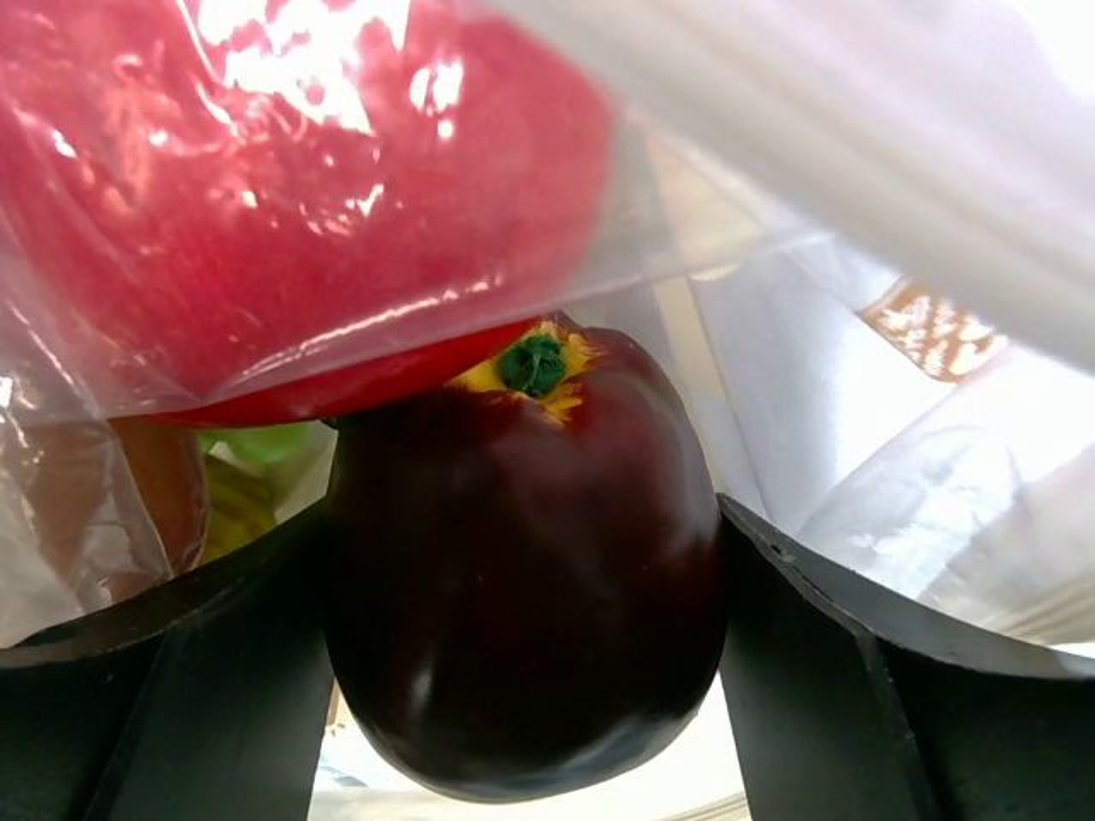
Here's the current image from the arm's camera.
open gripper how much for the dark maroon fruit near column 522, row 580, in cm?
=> About 6.8 cm
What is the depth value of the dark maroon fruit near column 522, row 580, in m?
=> About 0.096 m
